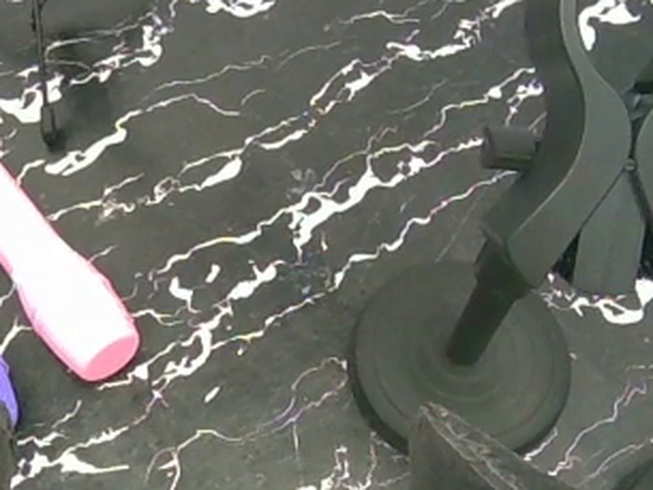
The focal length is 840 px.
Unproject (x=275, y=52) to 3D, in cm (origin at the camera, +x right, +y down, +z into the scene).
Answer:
(-3.3, -11.8, 53.1)

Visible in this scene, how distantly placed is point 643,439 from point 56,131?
0.365 meters

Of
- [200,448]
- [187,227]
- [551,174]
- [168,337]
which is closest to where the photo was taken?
[551,174]

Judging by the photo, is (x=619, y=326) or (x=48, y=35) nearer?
(x=619, y=326)

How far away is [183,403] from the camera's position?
424mm

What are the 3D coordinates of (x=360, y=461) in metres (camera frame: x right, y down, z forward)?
(0.016, 0.107, 0.415)

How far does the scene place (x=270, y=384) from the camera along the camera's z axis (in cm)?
43.1

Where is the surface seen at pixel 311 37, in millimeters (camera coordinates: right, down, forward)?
(-11, -128, 538)

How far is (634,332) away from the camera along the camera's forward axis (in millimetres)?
453

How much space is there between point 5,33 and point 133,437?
0.938 feet

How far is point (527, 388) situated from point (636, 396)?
6.0 centimetres

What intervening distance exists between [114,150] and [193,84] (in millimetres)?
65

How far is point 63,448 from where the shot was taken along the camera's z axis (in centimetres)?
41.0

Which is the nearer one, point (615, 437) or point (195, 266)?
point (615, 437)

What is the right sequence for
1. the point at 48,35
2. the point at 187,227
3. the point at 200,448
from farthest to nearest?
the point at 48,35 → the point at 187,227 → the point at 200,448

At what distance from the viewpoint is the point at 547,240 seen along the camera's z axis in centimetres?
21.7

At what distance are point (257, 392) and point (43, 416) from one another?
0.369ft

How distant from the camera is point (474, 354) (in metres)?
0.404

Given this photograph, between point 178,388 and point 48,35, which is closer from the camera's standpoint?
point 178,388

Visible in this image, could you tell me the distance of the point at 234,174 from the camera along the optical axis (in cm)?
48.9

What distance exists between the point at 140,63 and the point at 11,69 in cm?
8.2

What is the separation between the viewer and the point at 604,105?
211 mm

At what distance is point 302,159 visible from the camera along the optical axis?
495 mm
